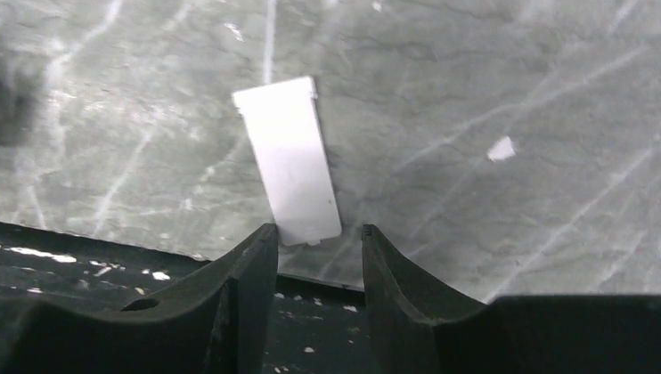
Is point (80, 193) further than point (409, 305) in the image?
Yes

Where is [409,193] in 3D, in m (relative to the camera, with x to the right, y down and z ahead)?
(0.030, 0.003, 0.149)

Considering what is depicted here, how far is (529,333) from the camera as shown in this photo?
0.031m

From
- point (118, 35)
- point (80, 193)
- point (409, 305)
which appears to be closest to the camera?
point (409, 305)

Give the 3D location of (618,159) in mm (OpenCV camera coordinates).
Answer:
(111, -10, 147)

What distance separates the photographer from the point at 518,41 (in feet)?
0.416

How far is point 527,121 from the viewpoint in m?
0.139

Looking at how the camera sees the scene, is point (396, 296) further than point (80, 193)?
No

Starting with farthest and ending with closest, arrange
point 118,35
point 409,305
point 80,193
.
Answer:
1. point 80,193
2. point 118,35
3. point 409,305

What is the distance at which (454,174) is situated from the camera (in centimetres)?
14.6

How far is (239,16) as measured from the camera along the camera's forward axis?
0.120 metres

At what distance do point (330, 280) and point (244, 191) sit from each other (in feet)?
0.176

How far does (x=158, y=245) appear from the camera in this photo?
0.154m

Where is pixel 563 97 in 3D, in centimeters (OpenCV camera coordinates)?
(8.3, -3.2, 13.5)

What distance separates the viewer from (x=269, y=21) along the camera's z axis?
0.121m

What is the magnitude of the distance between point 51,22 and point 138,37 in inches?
1.04

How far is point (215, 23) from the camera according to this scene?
0.121 metres

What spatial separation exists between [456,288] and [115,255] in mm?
144

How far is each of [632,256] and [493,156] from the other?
86mm

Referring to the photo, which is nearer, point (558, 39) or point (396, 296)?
point (396, 296)

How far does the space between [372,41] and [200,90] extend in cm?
5.9

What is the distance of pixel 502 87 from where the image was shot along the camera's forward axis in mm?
133

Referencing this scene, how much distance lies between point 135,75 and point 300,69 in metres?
0.054
